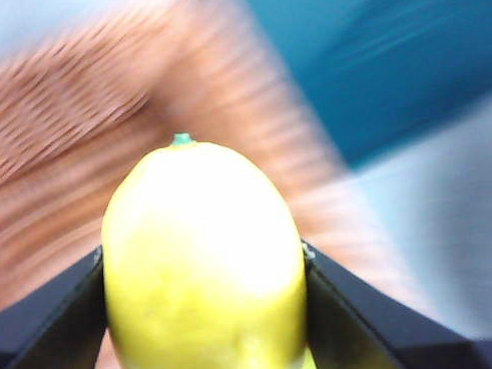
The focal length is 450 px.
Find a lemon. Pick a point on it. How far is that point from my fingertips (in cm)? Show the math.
Where the fingertips would meet: at (203, 256), depth ≈ 13.3 cm
Lemon: at (206, 278), depth ≈ 9.3 cm
Forward = object depth - fingertip depth = 9.3 - 13.3 = -4.0 cm
Right of the fingertips ≈ 0.1 cm
Down from the fingertips ≈ -0.4 cm
Total distance = √(forward² + right² + down²) = √((-4.0)² + 0.1² + (-0.4)²) = 4.0 cm
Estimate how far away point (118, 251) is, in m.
0.102
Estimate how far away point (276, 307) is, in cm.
9.6
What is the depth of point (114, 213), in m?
0.108
